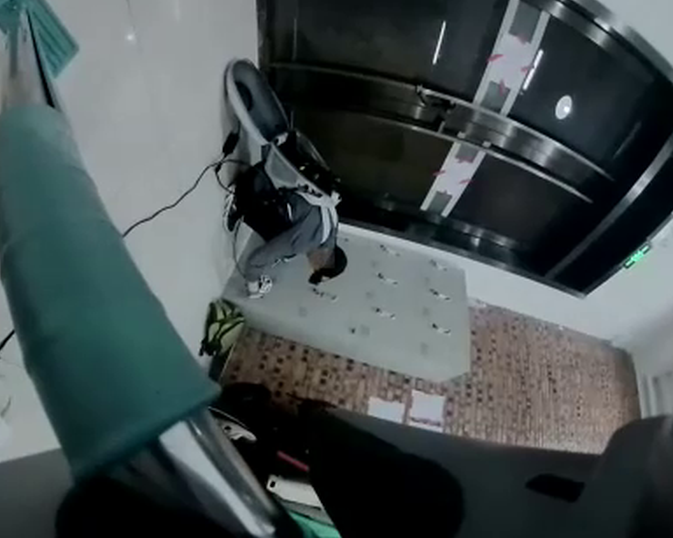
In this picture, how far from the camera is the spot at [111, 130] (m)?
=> 0.491 metres
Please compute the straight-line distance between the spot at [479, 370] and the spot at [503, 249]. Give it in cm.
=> 103.9 centimetres
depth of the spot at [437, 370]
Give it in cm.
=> 180.5 centimetres
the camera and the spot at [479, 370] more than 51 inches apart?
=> yes
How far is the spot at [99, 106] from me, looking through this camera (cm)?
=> 42.6 centimetres
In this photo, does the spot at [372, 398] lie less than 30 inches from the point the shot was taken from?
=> no
